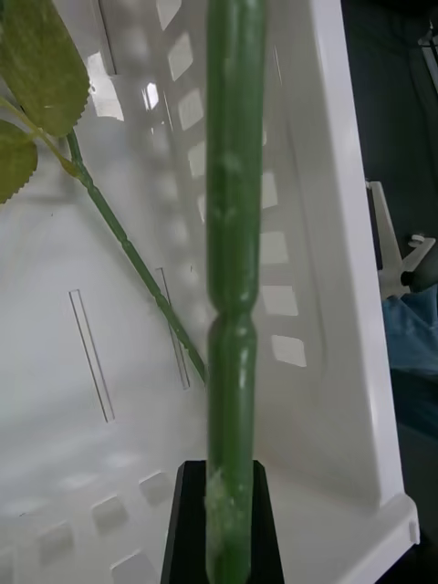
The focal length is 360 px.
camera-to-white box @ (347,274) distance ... 14.0 cm
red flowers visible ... N
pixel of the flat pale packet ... flat pale packet not found
